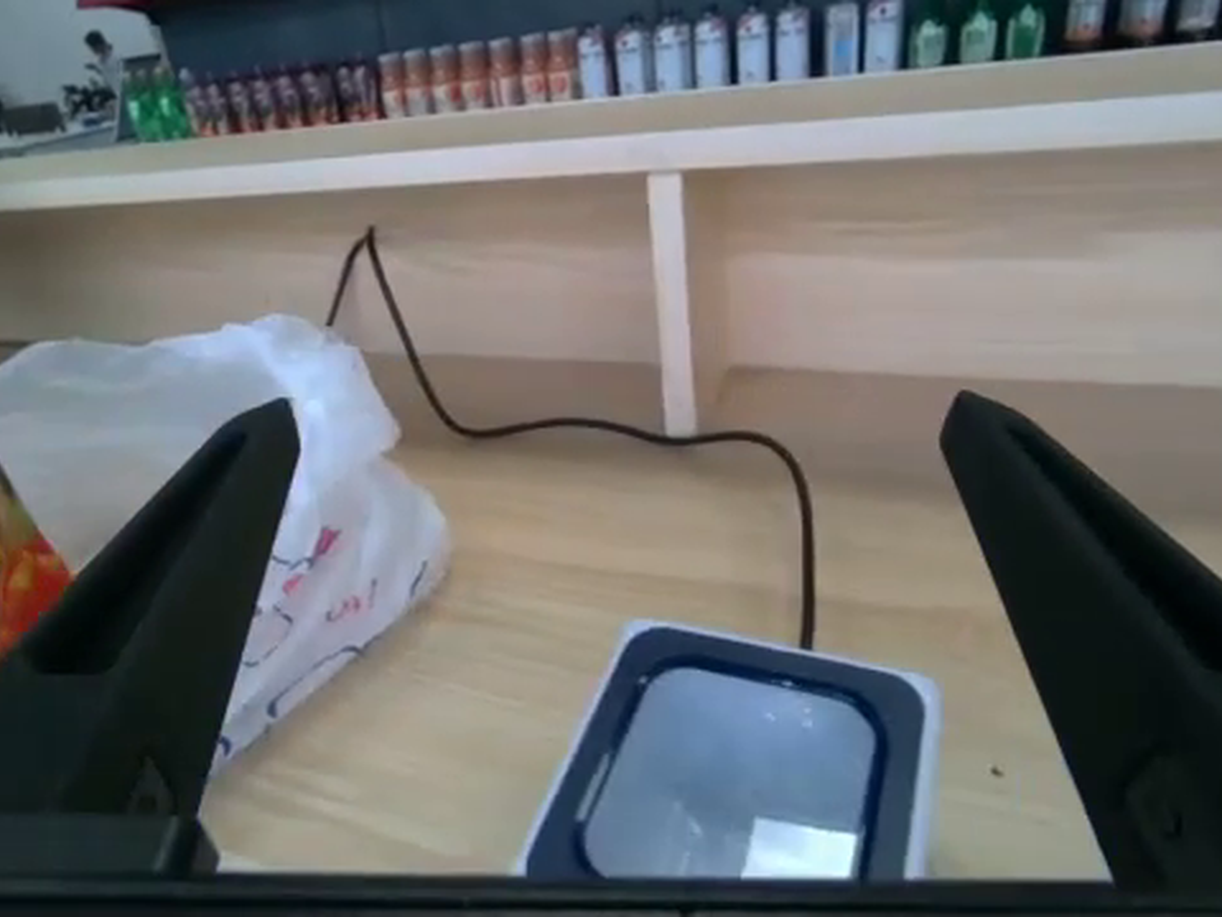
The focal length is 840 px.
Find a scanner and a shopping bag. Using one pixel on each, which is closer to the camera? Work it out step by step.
Scanner: at (734, 780), depth ≈ 21.4 cm
Shopping bag: at (350, 520), depth ≈ 34.8 cm
Compare the depths: 21.4 < 34.8
Closer: scanner
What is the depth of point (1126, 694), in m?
0.082
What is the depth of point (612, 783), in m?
0.218
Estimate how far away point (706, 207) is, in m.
0.462
